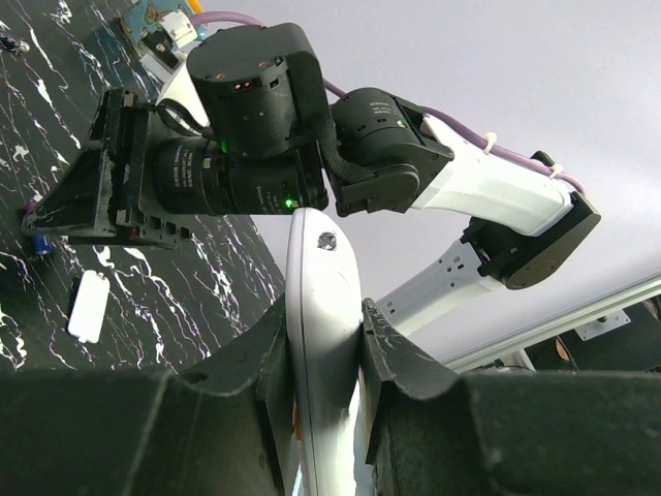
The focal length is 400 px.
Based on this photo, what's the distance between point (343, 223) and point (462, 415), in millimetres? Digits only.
826
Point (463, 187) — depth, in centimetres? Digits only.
31.9
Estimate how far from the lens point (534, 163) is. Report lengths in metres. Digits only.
0.367
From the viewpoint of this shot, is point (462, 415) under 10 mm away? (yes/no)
No.
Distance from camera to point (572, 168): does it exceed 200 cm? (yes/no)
No.
